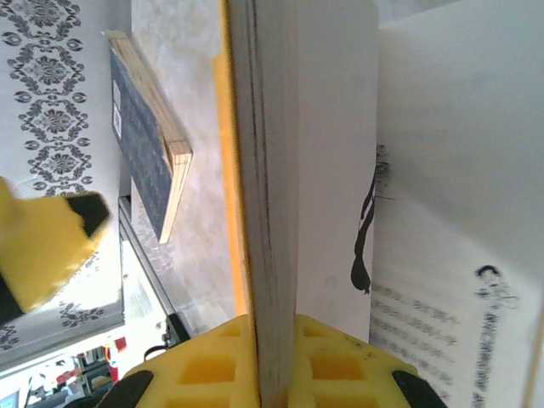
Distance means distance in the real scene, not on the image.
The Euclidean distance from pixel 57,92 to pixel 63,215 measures 0.305m.
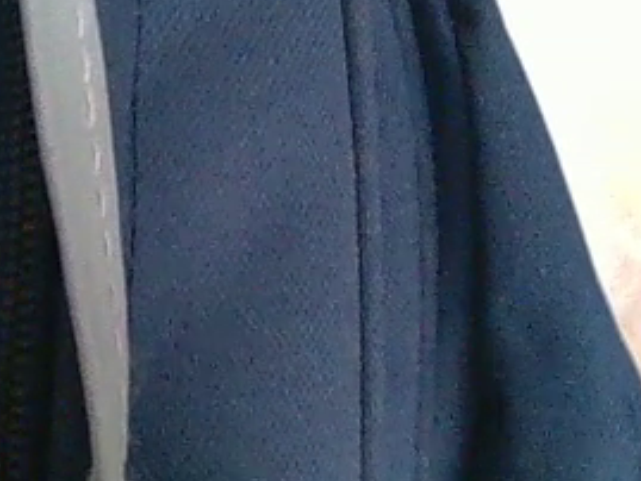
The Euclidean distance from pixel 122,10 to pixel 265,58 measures 0.019m.
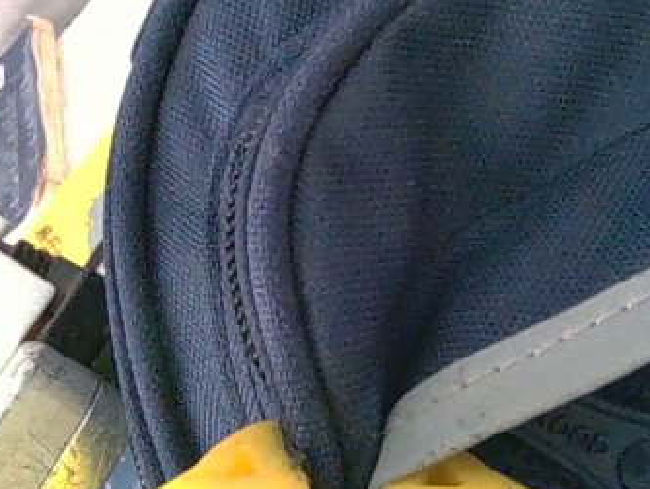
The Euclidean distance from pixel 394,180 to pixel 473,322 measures 0.021m.
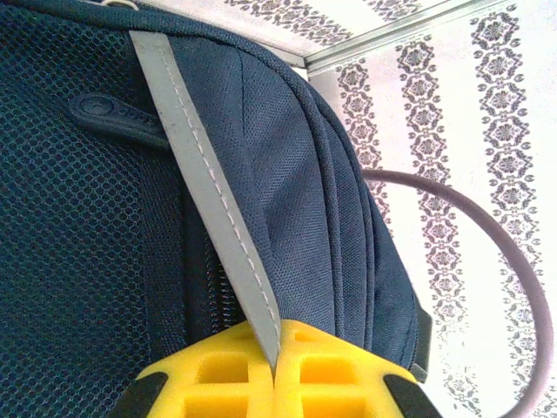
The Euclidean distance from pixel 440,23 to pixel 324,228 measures 0.691m.
